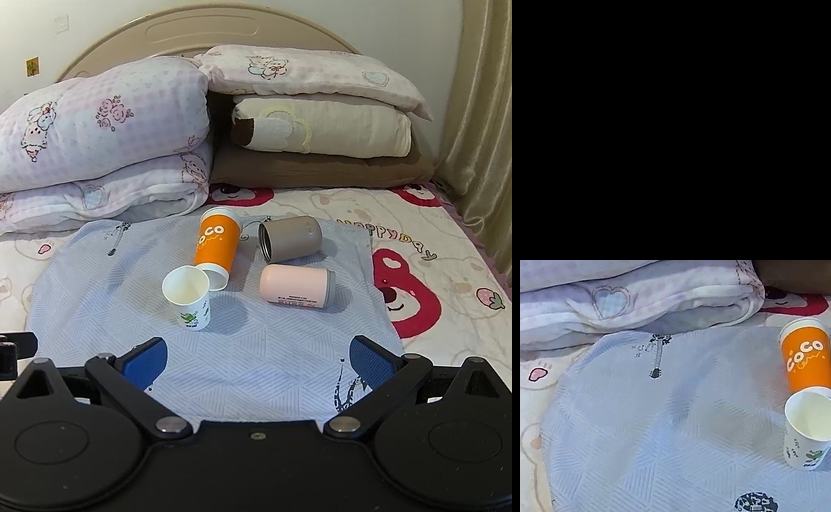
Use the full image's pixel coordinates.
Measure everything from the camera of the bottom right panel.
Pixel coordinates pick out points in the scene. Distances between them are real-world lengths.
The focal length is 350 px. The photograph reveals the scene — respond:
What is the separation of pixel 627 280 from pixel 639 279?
2.3 cm

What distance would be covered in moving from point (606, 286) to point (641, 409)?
9.90 inches

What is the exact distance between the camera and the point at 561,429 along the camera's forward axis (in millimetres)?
481

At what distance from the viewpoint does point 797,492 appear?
0.374 metres

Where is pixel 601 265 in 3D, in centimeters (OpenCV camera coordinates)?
(-12.3, -20.4, 54.8)

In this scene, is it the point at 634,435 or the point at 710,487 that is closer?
the point at 710,487

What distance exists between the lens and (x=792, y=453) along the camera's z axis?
14.99 inches

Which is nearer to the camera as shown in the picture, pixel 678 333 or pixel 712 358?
pixel 712 358

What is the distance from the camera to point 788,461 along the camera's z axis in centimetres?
40.2

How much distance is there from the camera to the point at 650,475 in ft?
1.344

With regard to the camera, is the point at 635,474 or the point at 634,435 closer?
the point at 635,474

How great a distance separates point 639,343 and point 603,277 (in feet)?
0.446

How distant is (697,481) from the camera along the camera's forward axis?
401 millimetres

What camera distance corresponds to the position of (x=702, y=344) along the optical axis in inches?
22.62

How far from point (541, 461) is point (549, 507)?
0.259 feet

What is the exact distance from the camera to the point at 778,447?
42.1cm

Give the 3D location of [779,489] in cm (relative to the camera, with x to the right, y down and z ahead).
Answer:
(12.1, 11.9, 38.0)
